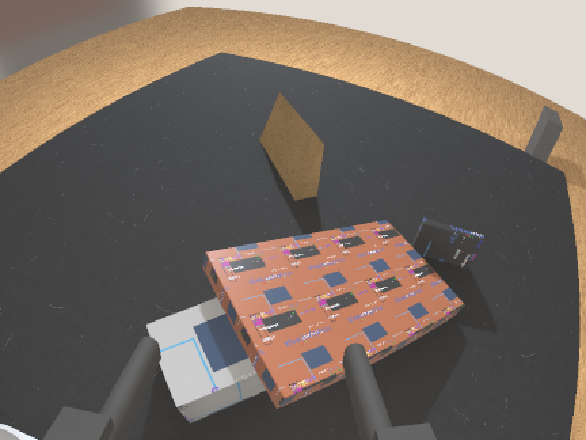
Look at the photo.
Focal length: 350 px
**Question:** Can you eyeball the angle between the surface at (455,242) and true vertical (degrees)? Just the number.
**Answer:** 0

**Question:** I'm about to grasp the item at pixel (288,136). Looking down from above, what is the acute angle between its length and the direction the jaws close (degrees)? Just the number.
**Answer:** 70

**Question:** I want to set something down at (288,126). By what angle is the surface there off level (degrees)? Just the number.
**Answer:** 69

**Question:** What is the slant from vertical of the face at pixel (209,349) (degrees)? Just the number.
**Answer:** 90

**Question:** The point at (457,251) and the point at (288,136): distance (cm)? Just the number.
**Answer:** 23.0

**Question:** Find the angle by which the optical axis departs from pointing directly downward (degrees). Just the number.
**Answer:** 46

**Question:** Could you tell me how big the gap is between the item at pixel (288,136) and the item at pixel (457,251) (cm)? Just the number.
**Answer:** 11.9

